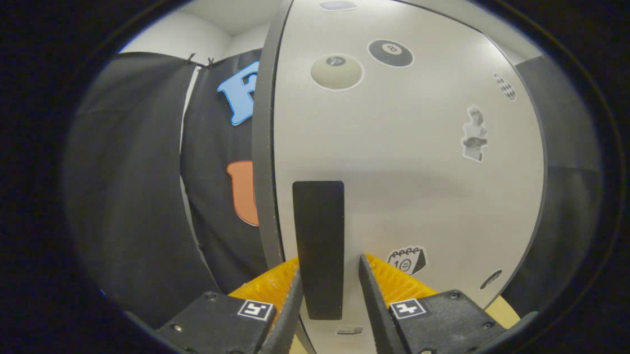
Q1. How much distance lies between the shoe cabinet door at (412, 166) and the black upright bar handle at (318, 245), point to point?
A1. I'd say 10.3 centimetres.

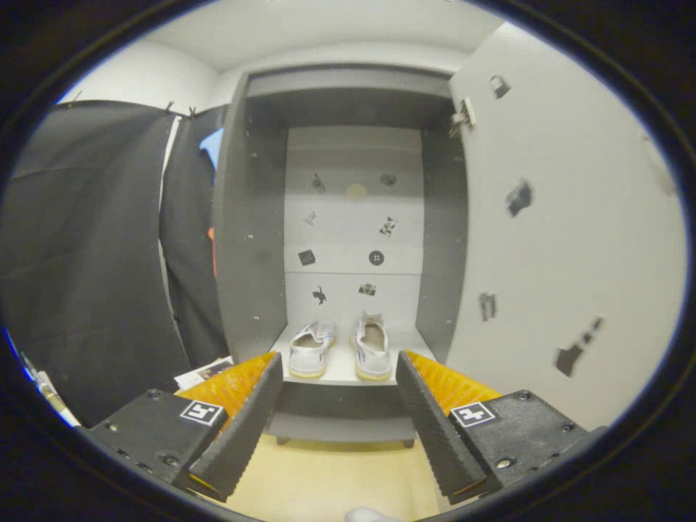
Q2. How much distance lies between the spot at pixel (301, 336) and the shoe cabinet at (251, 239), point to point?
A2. I'd say 23.0 centimetres.

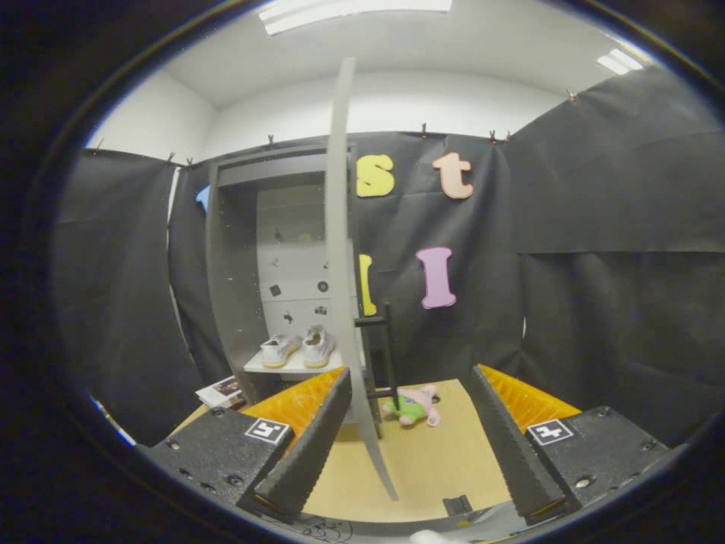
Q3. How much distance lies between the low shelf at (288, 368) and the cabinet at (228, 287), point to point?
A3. I'd say 30.6 centimetres.

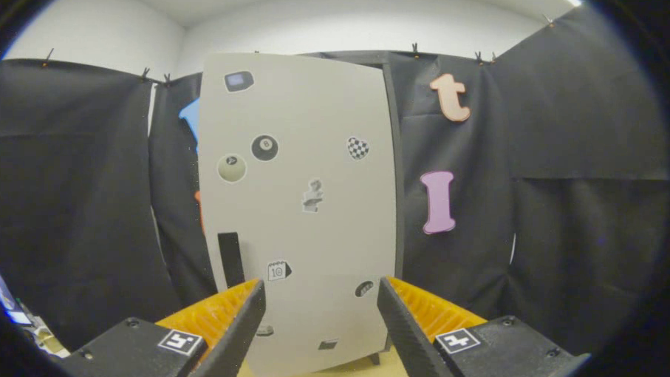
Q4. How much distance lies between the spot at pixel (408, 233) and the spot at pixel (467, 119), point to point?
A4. I'd say 61.6 centimetres.

